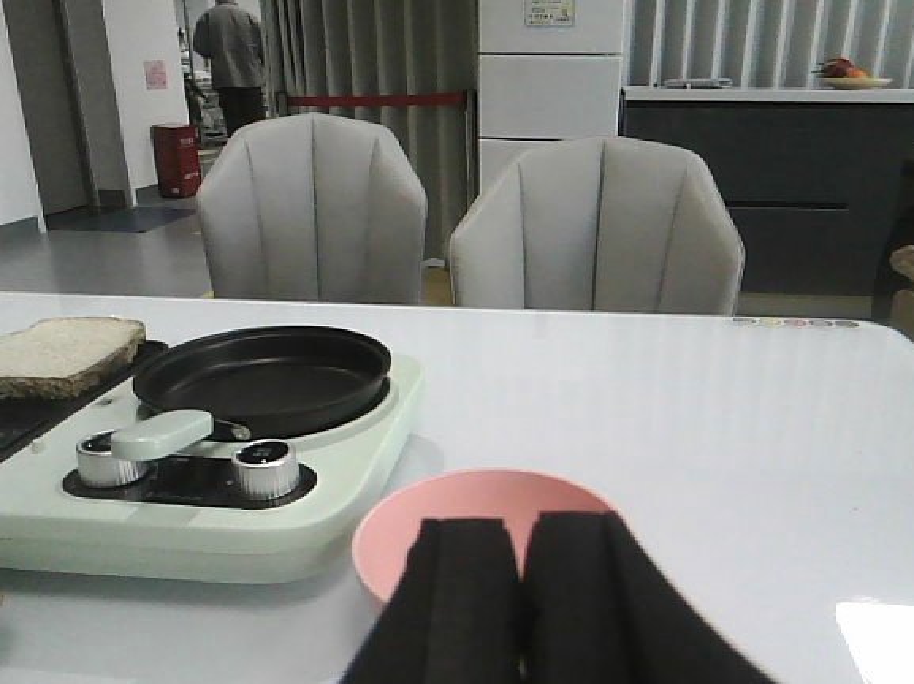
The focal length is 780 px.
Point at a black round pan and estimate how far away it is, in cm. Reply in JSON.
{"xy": [276, 380], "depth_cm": 56.0}
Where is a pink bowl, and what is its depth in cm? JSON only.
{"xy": [509, 494], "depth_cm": 42.4}
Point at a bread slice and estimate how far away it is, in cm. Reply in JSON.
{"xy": [65, 355], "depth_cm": 56.2}
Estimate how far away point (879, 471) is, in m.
0.560
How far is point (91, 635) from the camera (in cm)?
39.2
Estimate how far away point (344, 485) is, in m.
0.415
